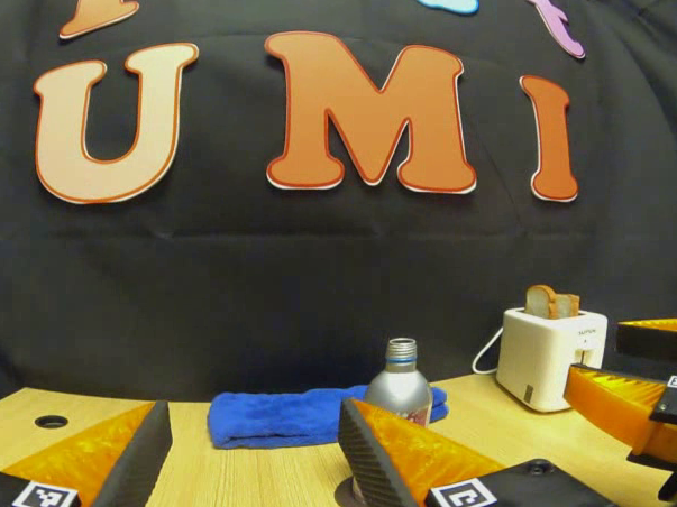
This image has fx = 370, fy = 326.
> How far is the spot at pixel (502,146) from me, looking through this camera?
Maybe 59.1 cm.
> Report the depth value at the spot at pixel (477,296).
Looks like 60.9 cm.
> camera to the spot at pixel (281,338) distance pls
Looks like 55.3 cm.
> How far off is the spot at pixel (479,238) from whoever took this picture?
59.1 cm from the camera.
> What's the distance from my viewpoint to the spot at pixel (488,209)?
I'd say 59.1 cm.
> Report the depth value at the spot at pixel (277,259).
Looks like 53.6 cm.
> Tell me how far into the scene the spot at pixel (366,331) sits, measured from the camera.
Roughly 57.8 cm.
